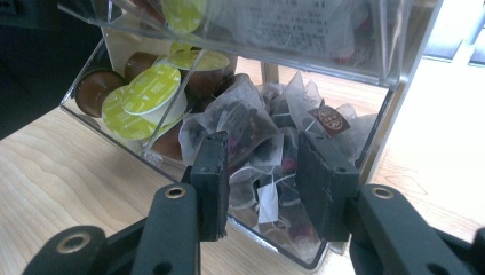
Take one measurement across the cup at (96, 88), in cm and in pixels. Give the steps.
Actual size: about 4.8 cm
Opposite edges: (81, 110), (110, 70)
Apparent size = sqrt((110 - 81)^2 + (110 - 70)^2) = 49 px
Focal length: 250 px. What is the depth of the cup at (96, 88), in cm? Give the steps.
Distance from the camera = focal length * actual size / apparent size = 250 * 4.8 / 49 = 24.5 cm
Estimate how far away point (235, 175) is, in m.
0.143
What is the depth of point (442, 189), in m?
0.202
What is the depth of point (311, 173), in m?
0.090
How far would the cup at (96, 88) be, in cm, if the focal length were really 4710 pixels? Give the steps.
Distance from the camera = focal length * actual size / apparent size = 4710 * 4.8 / 49 = 461.4 cm
